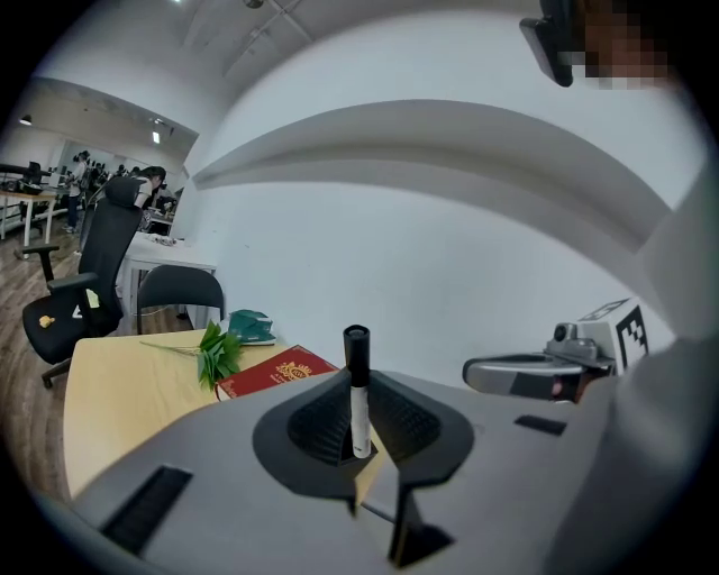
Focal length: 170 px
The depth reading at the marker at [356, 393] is 9.5 cm.
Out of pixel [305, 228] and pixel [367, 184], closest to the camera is pixel [367, 184].
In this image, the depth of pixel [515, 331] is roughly 28.9 cm.
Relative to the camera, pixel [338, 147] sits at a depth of 52.9 cm.
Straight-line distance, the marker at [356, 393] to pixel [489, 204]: 46.8 cm.
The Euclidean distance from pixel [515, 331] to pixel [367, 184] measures 54.9 cm.
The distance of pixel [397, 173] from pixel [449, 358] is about 51.2 cm.
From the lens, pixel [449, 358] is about 35.0 cm away.
